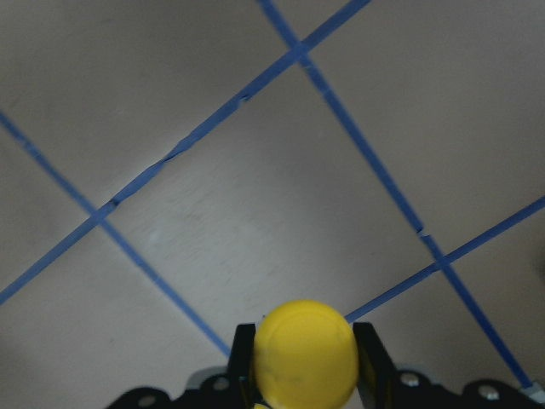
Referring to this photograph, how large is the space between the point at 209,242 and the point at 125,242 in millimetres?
84

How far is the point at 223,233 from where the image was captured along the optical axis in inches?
15.12

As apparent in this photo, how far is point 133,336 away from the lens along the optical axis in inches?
16.99

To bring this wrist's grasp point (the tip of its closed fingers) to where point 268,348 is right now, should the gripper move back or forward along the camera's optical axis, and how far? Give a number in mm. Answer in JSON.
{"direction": "back", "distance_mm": 22}

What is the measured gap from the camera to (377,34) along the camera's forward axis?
31.7cm

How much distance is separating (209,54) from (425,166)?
210 mm

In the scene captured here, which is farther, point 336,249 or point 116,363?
point 116,363

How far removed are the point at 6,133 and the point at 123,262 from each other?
0.159 m

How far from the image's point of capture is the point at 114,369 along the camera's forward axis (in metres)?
0.449

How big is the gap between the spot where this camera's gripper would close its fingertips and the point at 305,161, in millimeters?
219

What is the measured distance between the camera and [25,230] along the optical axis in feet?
1.284

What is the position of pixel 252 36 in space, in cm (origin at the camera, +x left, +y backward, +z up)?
(1.8, -32.1, 13.6)

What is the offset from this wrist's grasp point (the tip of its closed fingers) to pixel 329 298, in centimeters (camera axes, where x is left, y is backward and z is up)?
(-4.4, -24.5, -3.9)

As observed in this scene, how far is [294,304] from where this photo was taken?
14.9 cm

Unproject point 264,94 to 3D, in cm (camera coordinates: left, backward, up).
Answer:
(0.8, -33.7, 9.4)

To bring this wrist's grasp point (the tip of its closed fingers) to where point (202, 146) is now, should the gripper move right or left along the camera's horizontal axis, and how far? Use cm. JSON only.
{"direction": "left", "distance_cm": 7.6}

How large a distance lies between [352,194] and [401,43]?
133mm

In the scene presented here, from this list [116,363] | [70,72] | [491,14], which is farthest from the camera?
[116,363]

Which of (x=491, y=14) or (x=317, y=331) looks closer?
(x=317, y=331)

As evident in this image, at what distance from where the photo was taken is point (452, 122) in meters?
0.339

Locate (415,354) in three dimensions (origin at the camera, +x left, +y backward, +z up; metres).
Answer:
(-0.153, -0.426, -0.161)

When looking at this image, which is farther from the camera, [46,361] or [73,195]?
[46,361]

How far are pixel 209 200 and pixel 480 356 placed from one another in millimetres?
333

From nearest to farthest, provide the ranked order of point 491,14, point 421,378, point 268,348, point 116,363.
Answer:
point 421,378 → point 268,348 → point 491,14 → point 116,363

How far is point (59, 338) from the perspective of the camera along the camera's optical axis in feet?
1.432

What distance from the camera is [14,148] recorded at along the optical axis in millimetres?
362

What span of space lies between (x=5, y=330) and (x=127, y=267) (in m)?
0.170
